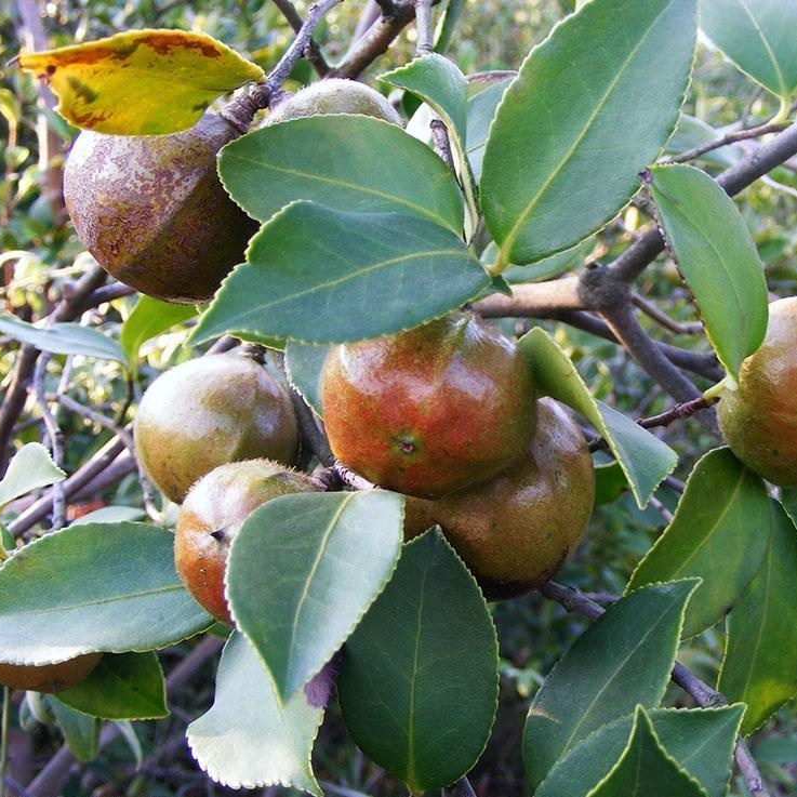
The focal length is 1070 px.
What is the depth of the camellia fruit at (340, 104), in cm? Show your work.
Edge pixels: (264, 120), (401, 120)
Real size ≈ 2.6 cm
Apparent size = 401 − 264 = 137 px
Depth = focal length × real size ÷ apparent size = 1070 × 2.6 ÷ 137 = 20.3 cm
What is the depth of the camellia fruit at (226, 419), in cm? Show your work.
Edge pixels: (135, 452), (291, 399)
Real size ≈ 3.5 cm
Apparent size = √((291 − 135)² + (452 − 399)²) = 165 px
Depth = focal length × real size ÷ apparent size = 1070 × 3.5 ÷ 165 = 22.7 cm
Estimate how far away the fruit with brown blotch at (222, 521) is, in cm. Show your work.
Edge pixels: (293, 468), (200, 606)
Real size ≈ 2.8 cm
Apparent size = √((293 − 200)² + (606 − 468)²) = 166 px
Depth = focal length × real size ÷ apparent size = 1070 × 2.8 ÷ 166 = 18.0 cm
